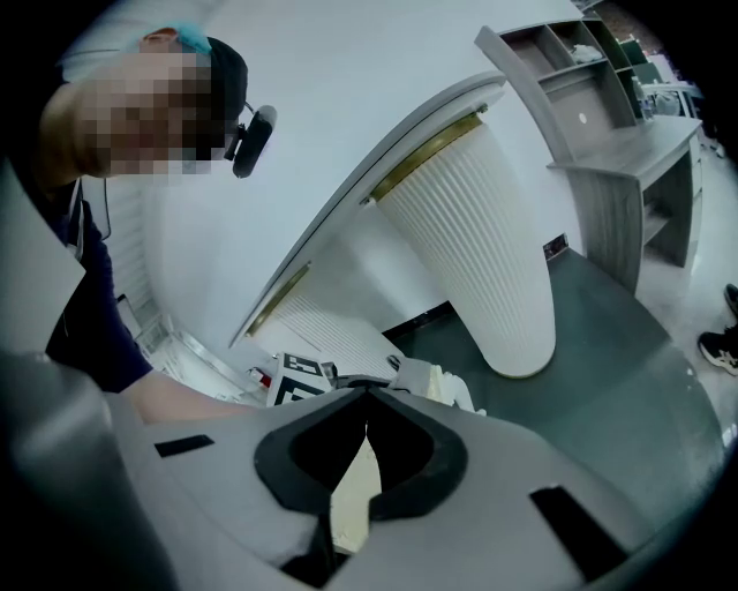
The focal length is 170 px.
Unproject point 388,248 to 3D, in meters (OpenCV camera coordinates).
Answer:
(0.088, -0.224, 0.791)

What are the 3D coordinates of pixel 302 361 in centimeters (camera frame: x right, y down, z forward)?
(-9.4, 9.2, 22.8)

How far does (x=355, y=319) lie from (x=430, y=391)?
0.50 m

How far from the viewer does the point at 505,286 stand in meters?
0.30

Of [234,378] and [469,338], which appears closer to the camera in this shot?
[469,338]

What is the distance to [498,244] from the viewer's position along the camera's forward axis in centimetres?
25.1

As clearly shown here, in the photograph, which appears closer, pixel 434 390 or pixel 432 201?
pixel 432 201

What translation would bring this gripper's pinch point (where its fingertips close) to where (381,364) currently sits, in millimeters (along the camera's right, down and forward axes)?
(60, 246, 632)

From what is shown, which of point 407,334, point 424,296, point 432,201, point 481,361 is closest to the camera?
point 432,201

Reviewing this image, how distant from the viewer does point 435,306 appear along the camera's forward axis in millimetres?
931

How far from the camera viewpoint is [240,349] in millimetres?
1721

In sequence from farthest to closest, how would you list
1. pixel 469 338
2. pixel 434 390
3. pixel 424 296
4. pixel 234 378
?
1. pixel 234 378
2. pixel 424 296
3. pixel 469 338
4. pixel 434 390

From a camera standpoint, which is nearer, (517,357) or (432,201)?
(432,201)

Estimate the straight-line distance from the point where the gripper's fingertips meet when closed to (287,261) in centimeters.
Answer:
28.8

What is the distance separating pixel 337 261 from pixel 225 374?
344.6 centimetres

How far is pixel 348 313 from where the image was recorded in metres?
0.73

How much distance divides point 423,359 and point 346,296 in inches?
21.42

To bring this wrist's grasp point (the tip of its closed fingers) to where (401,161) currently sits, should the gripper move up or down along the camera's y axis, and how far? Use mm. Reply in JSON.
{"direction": "up", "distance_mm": 256}

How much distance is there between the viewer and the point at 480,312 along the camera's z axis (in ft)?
1.24

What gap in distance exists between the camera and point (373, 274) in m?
0.88

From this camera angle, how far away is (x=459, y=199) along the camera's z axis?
8.98 inches

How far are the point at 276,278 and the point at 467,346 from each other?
786mm

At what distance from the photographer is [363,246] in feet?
2.64

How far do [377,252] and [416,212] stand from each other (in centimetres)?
53.1

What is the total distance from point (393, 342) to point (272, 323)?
30.29 inches

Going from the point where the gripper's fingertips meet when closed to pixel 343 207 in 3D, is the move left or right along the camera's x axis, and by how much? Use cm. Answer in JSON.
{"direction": "left", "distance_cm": 3.2}

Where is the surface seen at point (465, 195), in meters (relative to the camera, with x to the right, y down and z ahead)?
(0.145, -0.153, 0.221)
